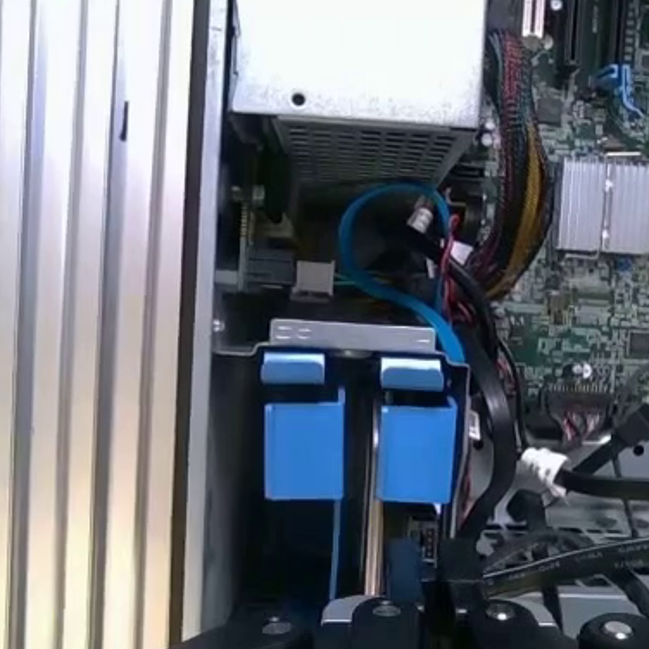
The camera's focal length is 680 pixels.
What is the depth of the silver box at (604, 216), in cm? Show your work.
Actual size ≈ 4.3 cm
Endpoints: (603, 253), (607, 158)
Apparent size = √((607 − 603)² + (253 − 158)²) = 95 px
Depth = focal length × actual size ÷ apparent size = 680 × 4.3 ÷ 95 = 30.8 cm
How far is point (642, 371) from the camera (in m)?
0.322
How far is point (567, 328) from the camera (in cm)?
32.1
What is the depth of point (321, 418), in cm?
18.2
